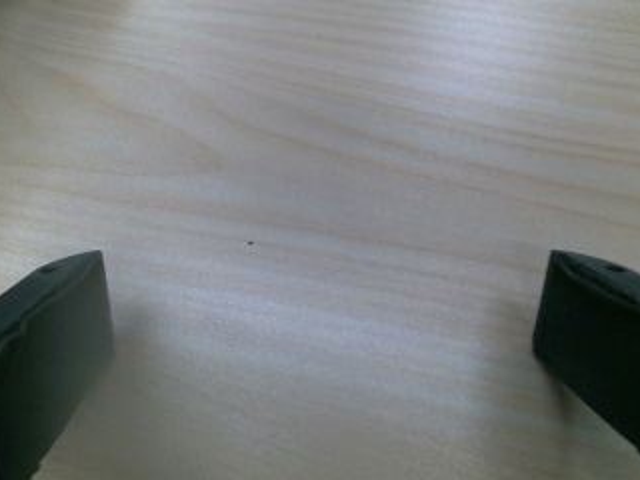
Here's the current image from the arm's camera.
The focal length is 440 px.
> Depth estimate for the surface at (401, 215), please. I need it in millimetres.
around 115mm
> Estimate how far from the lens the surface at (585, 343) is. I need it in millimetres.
around 77mm
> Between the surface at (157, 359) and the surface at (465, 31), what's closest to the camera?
the surface at (157, 359)
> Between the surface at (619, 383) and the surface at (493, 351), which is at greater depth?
the surface at (493, 351)
